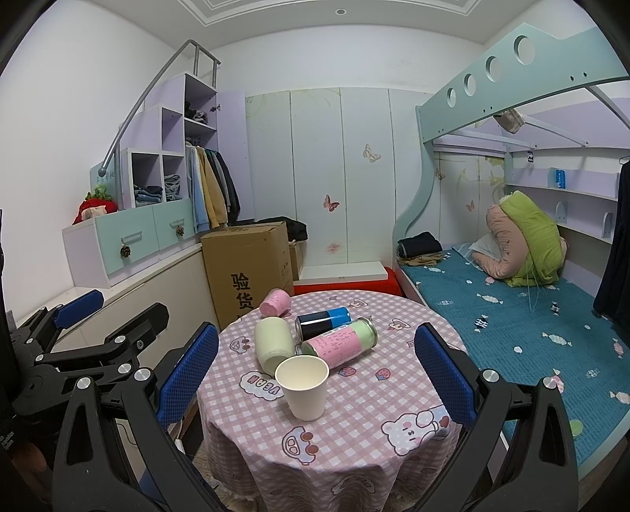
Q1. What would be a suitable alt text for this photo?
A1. Robot gripper arms in a bedroom face a round table with a checked cloth, cups and cans, beside a bed with blue-green bedding.

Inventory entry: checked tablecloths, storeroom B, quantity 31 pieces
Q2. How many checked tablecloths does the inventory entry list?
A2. 31 pieces

Q3. Would you say the pink cup at (x=276, y=302) sits under 10 in away from the camera? Format: JSON
A3. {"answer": false}

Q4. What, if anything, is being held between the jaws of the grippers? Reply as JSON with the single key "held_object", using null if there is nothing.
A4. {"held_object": null}

Q5. Is the black-and-blue can at (x=324, y=319) further back in the scene than the teal mattress at (x=512, y=323)? Format: JSON
A5. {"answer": false}

Q6. Report the depth value at the spot at pixel (x=339, y=411). In inches, please. Format: JSON
A6. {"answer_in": 12.6}

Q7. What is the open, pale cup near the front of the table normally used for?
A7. It is normally used for holding a drink.

